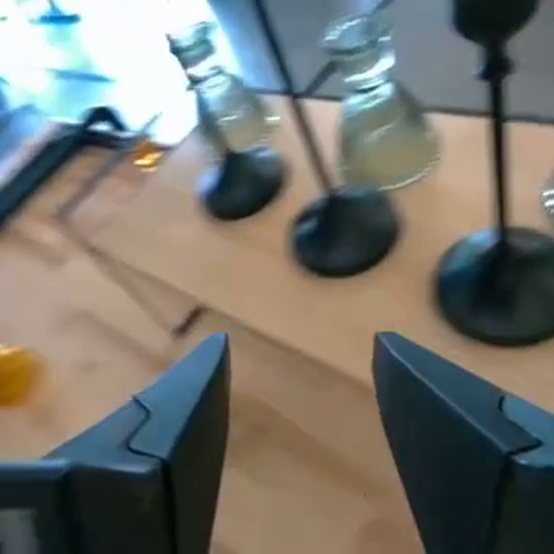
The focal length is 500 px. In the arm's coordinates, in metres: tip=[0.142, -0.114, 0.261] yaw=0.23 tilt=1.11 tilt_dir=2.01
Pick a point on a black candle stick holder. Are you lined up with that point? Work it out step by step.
Black candle stick holder: pixel (508, 287)
Spot straight below the gripper: below the picture
Error right in the picture ≈ 0.061 m
Error up in the picture ≈ 0.083 m
Picture right, in the arm's axes = (cos(yaw), sin(yaw)) = (cos(0.23), sin(0.23)) = (0.974, 0.228)
Picture up, in the arm's axes = (-sin(yaw), cos(yaw)) = (-0.228, 0.974)
Move = error right · picture right + error up · picture up = 0.061 · (0.974, 0.228) + 0.083 · (-0.228, 0.974) = (0.040, 0.095) m
New position = tip + move = (0.142, -0.114) + (0.040, 0.095) = (0.182, -0.019) m
Distance to move = √(0.040² + 0.095²) = 0.103 m
Lined up (within 0.02 m)? 0.103 ≥ 0.02, so no
